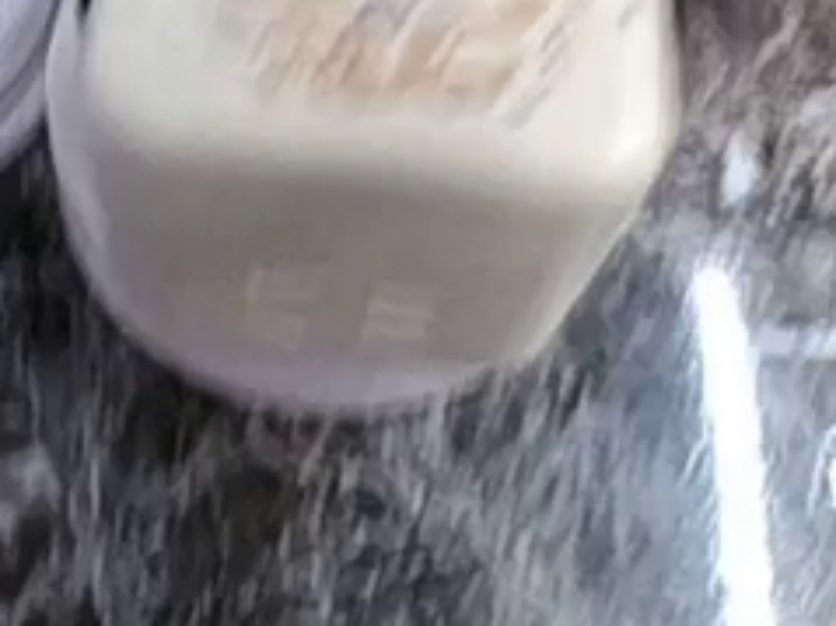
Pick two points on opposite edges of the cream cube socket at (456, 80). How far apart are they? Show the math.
Actual size ≈ 5.6 cm
Edge pixels: (88, 33), (678, 109)
Size in pixels = √((678 - 88)² + (109 - 33)²) = 595 px
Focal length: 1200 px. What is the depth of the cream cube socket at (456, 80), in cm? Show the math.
Depth = focal length × actual size / size in pixels = 1200 × 5.6 / 595 = 11.3 cm
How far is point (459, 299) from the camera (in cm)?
13.3
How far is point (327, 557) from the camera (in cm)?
19.5
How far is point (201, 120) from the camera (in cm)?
10.6
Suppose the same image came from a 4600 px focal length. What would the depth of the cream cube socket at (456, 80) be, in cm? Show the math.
Depth = focal length × actual size / size in pixels = 4600 × 5.6 / 595 = 43.3 cm
